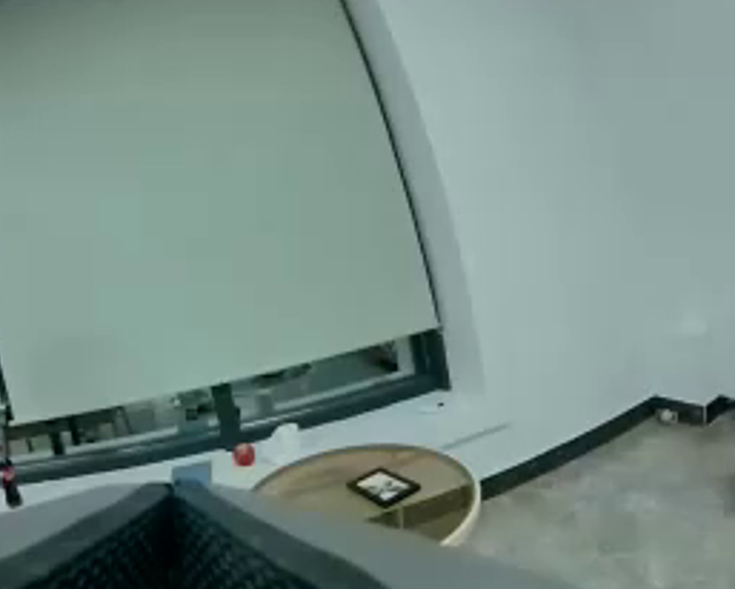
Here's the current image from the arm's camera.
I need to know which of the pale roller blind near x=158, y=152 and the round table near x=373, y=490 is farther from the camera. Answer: Given the pale roller blind near x=158, y=152 and the round table near x=373, y=490, the farther one from the lens is the pale roller blind.
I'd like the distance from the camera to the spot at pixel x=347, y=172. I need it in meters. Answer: Seen from the camera, the spot at pixel x=347, y=172 lies at a depth of 1.67 meters.
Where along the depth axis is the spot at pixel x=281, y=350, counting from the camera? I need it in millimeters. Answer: The z-distance from the camera to the spot at pixel x=281, y=350 is 1574 millimeters.
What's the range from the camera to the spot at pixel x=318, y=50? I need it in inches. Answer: Measured from the camera, the spot at pixel x=318, y=50 is 65 inches away.
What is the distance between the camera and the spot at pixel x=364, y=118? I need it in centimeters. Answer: From the lens, the spot at pixel x=364, y=118 is about 171 centimeters away.
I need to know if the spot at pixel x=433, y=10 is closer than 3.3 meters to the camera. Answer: Yep.
